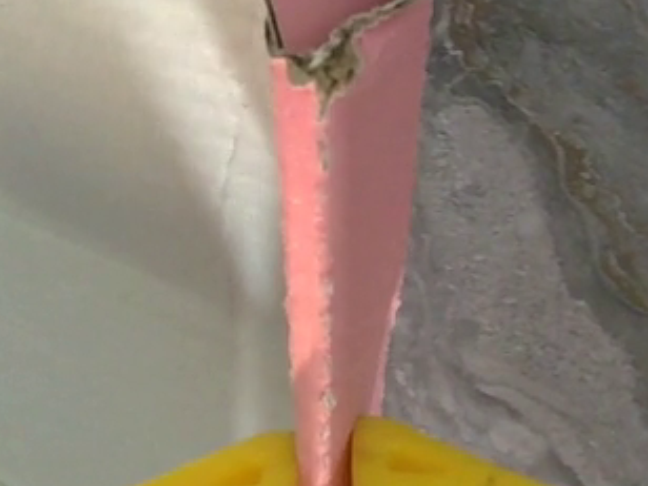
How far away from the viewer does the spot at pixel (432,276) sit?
The spot at pixel (432,276) appears at a camera distance of 0.372 m.
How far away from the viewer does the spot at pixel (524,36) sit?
The spot at pixel (524,36) appears at a camera distance of 0.371 m.
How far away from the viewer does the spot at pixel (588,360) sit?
The spot at pixel (588,360) appears at a camera distance of 0.356 m.
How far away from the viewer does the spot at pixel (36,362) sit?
The spot at pixel (36,362) appears at a camera distance of 0.169 m.
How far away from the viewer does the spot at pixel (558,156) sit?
The spot at pixel (558,156) appears at a camera distance of 0.364 m.
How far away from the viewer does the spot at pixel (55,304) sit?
The spot at pixel (55,304) appears at a camera distance of 0.158 m.
